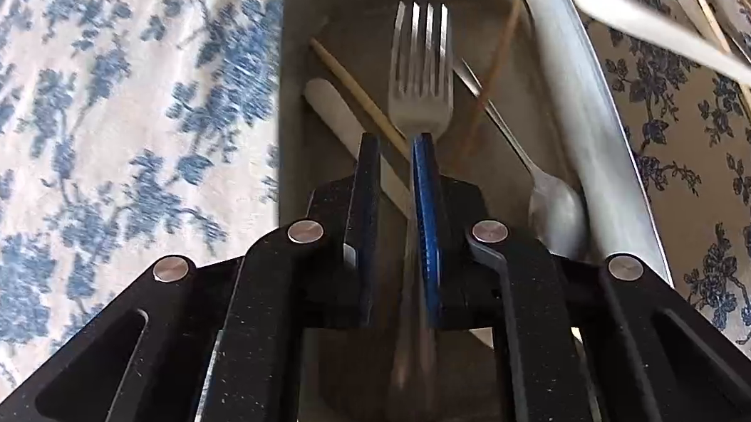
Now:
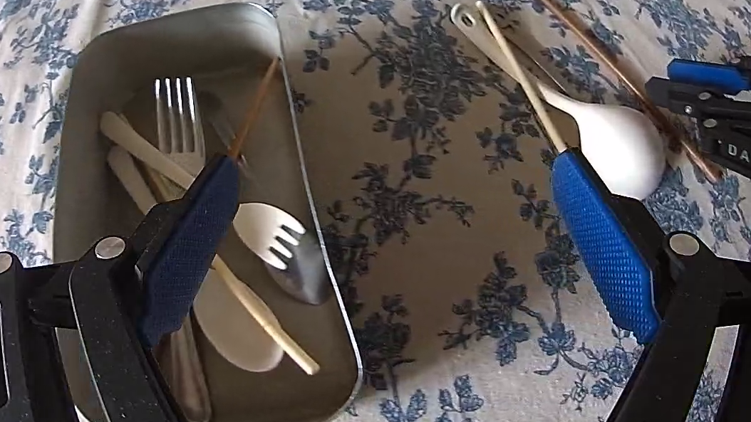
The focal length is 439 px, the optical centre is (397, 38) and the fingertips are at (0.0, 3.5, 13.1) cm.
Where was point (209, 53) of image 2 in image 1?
out of view
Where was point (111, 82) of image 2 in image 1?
[314, 0]
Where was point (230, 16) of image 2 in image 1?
out of view
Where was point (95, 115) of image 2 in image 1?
[294, 38]
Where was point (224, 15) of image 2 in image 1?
out of view
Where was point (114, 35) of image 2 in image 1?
out of view
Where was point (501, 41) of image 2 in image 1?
[711, 18]
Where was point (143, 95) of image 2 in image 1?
[346, 20]
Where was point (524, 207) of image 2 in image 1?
[736, 181]
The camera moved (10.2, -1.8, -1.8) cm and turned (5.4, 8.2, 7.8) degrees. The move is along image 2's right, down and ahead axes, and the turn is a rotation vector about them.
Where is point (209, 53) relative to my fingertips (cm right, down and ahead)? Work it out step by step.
Match in image 1: out of view, so can't triangulate
Depth by eye ≈ 24.6 cm
Right of the camera ≈ -11.2 cm
Down from the camera ≈ 0.9 cm
Offset = (right, down, depth) − fingertips = (-11.2, 0.9, 24.6) − (0.0, 3.5, 13.1) = (-11.2, -2.6, 11.5) cm
Would the fingertips close on that exact spot? no
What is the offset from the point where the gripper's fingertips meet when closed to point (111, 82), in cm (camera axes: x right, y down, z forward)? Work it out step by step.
Match in image 1: (314, 0)
Lens distortion: too large to triangulate
Depth by eye ≈ 22.1 cm
Right of the camera ≈ -17.1 cm
Down from the camera ≈ 2.6 cm
Offset = (right, down, depth) − fingertips = (-17.1, 2.6, 22.1) − (0.0, 3.5, 13.1) = (-17.1, -0.9, 9.0) cm
Would the fingertips close on that exact spot? no
